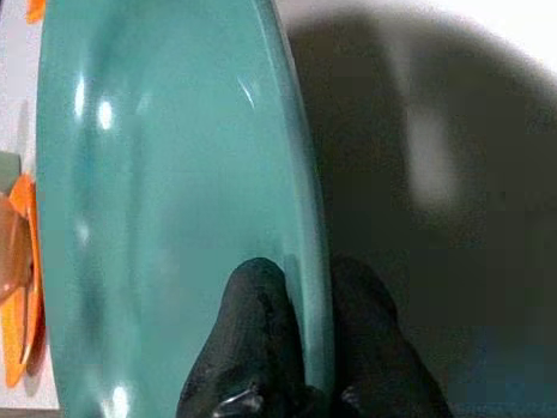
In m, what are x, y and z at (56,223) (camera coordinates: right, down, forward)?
(-0.106, 0.007, 0.225)

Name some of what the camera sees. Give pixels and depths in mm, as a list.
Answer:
- plate [147, 182]: 177 mm

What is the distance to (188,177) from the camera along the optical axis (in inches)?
5.77

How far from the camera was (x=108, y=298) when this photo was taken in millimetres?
211

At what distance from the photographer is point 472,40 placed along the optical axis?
10.7 centimetres

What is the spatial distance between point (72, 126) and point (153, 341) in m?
0.101

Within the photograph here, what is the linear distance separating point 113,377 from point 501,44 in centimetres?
18.9

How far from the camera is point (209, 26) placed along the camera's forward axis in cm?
11.9

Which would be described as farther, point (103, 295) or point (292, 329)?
point (103, 295)

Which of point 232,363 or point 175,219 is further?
point 175,219

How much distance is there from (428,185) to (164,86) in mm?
90

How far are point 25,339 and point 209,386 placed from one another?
504mm

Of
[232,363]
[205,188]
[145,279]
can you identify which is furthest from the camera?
[145,279]

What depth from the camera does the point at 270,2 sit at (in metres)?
0.072

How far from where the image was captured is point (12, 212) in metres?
0.474

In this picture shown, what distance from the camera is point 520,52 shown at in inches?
3.88

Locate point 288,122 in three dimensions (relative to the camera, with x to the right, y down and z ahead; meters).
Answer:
(0.001, -0.012, 0.066)

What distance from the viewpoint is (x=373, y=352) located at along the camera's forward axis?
0.217ft
